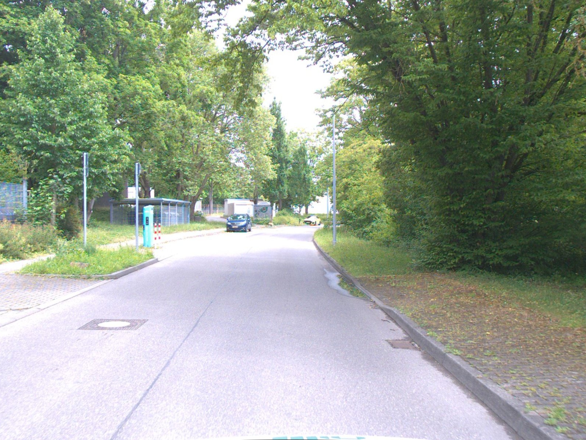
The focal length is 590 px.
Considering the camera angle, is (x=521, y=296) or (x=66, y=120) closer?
(x=521, y=296)

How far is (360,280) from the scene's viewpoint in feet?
46.2

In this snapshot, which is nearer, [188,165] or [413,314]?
[413,314]

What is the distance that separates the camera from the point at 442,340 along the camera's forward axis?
6994 mm

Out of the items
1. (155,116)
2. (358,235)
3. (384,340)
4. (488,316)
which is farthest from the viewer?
(155,116)

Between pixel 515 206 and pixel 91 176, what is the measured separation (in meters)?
15.5

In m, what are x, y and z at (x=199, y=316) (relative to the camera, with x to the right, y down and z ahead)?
(-1.42, 1.40, 8.97)

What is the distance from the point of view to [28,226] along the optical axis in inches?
742

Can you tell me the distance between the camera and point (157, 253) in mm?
22067

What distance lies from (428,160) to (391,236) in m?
14.1

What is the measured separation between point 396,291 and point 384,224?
1692cm

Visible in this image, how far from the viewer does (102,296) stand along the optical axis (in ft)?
36.1

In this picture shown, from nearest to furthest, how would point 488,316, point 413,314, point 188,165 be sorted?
point 488,316 < point 413,314 < point 188,165

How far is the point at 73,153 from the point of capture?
21933 millimetres

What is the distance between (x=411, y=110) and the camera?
46.4ft

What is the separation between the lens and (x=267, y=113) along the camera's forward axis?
59.0 meters

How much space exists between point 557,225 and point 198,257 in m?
12.1

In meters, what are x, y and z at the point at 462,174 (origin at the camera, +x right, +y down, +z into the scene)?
(3.83, -0.98, 13.41)

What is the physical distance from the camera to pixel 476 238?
14180mm

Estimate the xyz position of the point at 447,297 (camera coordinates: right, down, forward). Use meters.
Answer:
(2.75, 1.32, 10.57)

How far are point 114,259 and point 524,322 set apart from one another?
11.2 metres

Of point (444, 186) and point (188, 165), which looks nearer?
point (444, 186)

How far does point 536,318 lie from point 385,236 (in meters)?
19.7
